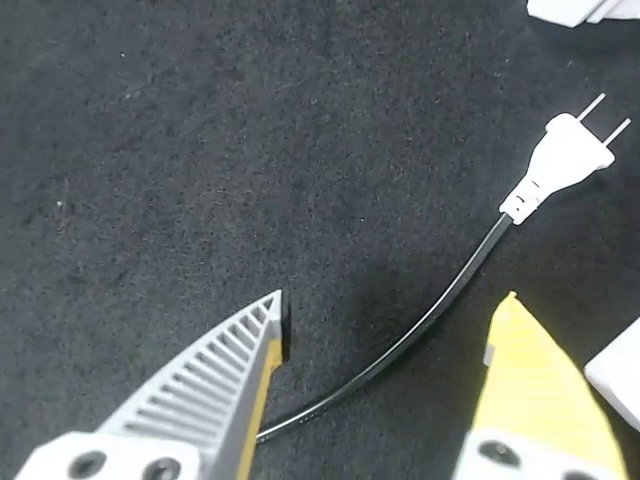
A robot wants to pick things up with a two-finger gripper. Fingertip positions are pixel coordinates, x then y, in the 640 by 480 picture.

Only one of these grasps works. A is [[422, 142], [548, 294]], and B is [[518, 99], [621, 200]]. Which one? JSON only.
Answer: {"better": "B", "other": "slips"}

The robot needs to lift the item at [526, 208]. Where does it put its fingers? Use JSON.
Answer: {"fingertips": [[500, 121], [602, 214]]}

